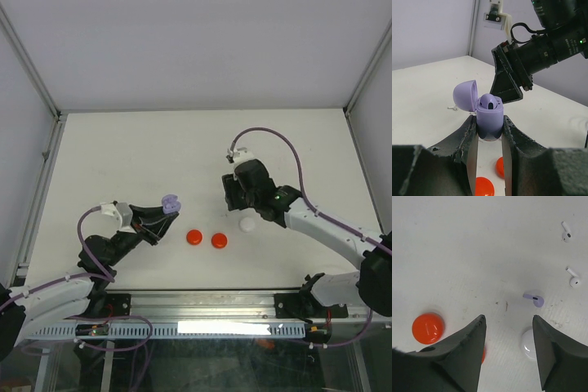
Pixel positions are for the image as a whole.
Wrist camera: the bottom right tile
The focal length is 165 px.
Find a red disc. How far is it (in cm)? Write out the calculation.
Location: (427, 327)
Edges: (412, 328), (445, 328)
Apparent span = 445 − 412 = 33 px
True span ≈ 4.9 cm
Depth = focal length × true span / apparent span = 165 × 4.9 / 33 = 24.5 cm
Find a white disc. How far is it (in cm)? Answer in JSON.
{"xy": [527, 344], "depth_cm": 26.2}
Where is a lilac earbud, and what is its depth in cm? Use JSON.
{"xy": [534, 299], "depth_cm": 24.7}
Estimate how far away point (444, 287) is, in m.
0.268
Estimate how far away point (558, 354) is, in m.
0.070
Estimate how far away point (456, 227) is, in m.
0.262
